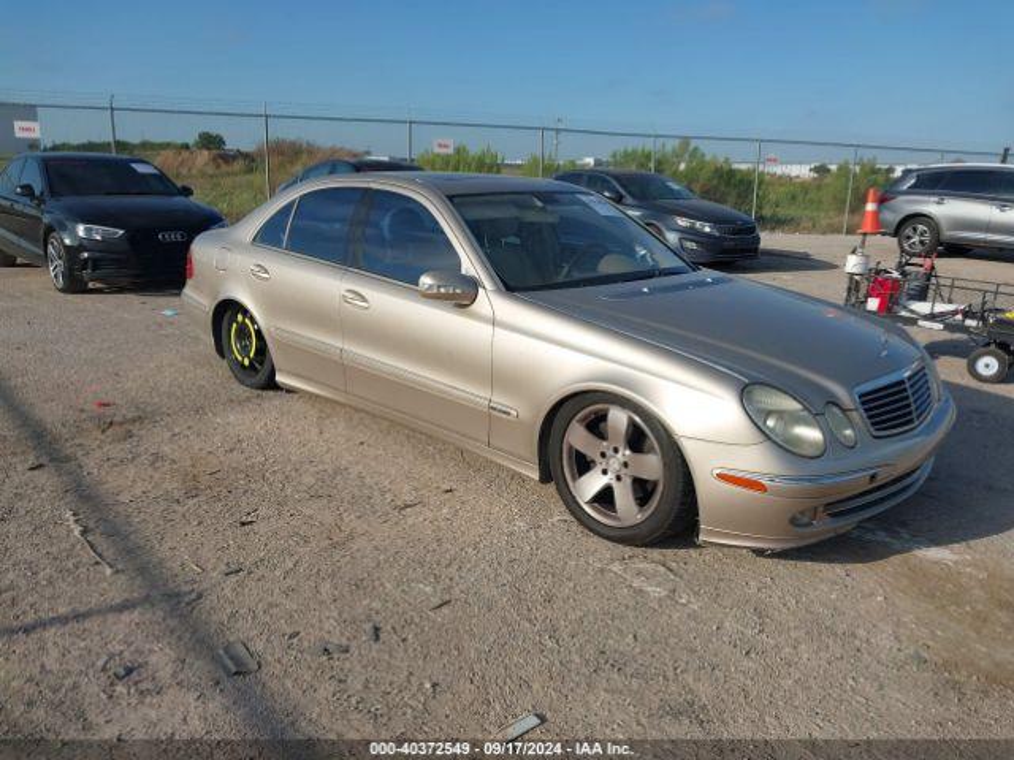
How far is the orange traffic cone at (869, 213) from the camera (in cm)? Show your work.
Endpoints: (877, 188), (867, 234)
True size ~ 38.5 cm
Size in pixels = sqrt((877 - 867)**2 + (234 - 188)**2) = 47 px
Focal length ~ 890 px
Distance from the camera = focal length * true size / size in pixels = 890 * 38.5 / 47 = 729.0 cm
